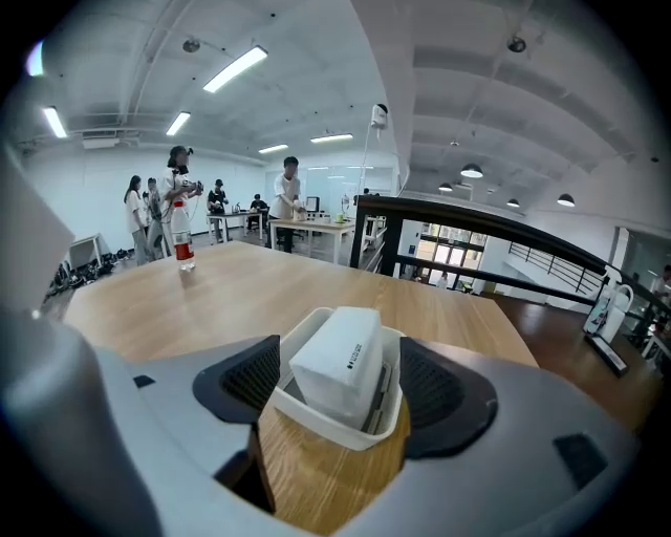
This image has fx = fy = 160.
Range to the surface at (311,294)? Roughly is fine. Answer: approximately 14in
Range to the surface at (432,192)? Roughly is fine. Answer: approximately 193in
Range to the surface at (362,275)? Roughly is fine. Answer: approximately 19in
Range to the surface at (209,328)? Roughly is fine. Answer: approximately 9in
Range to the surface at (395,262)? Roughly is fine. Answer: approximately 25in
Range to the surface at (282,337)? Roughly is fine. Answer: approximately 9in
